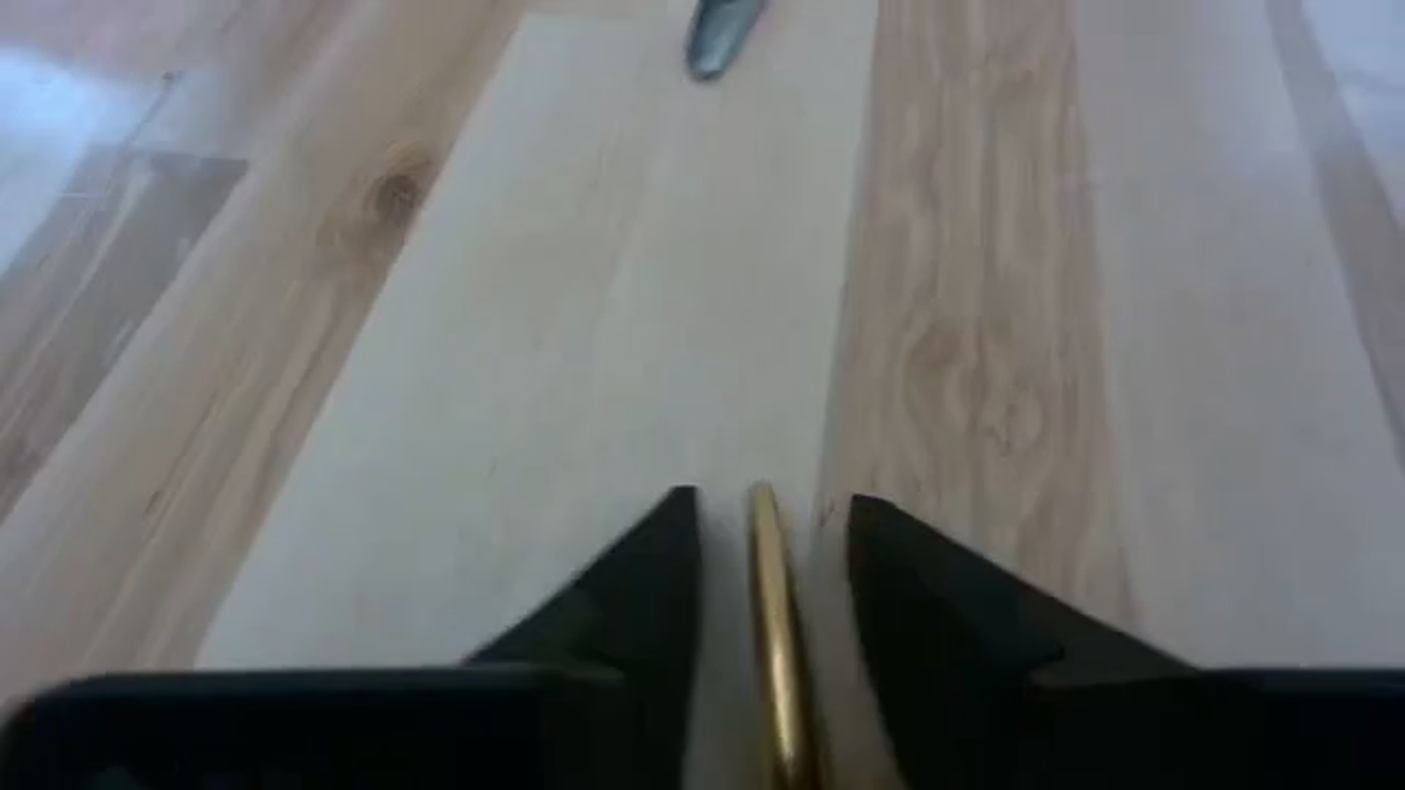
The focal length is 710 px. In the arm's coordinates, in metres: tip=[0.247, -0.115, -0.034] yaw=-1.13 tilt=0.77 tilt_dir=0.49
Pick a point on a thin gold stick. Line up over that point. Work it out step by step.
Thin gold stick: pixel (769, 637)
Spot straight below the gripper: (775, 525)
Gap right in the picture ≈ -0.002 m
Gap up in the picture ≈ -0.018 m
Picture right, in the arm's axes = (cos(yaw), sin(yaw)) = (cos(-1.13), sin(-1.13)) = (0.427, -0.904)
Picture up, in the arm's axes = (-sin(yaw), cos(yaw)) = (0.904, 0.427)
Move = gap right × picture right + gap up × picture up = -0.002 × (0.427, -0.904) + (-0.018) × (0.904, 0.427) = (-0.017, -0.006) m
Goal = tip + move = (0.247, -0.115) + (-0.017, -0.006) = (0.230, -0.121) m
Distance to move = √((-0.017)² + (-0.006)²) = 0.018 m
Lined up before moving (within 0.02 m)? 0.018 < 0.02, so yes
